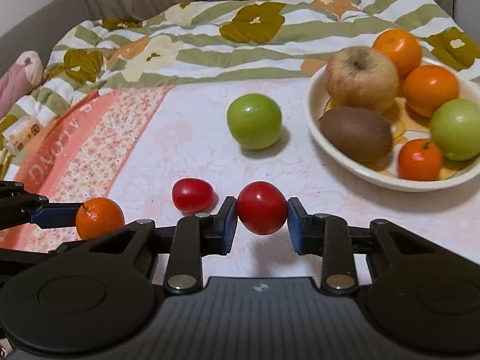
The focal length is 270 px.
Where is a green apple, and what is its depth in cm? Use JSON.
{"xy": [254, 121], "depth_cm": 23.6}
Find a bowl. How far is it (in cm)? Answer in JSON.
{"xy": [379, 177], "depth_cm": 17.6}
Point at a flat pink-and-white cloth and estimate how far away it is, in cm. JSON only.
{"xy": [191, 148], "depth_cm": 28.1}
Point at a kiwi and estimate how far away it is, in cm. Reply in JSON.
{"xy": [355, 133], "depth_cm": 20.4}
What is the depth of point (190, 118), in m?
0.320
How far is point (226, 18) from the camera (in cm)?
102.8
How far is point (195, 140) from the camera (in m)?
0.291
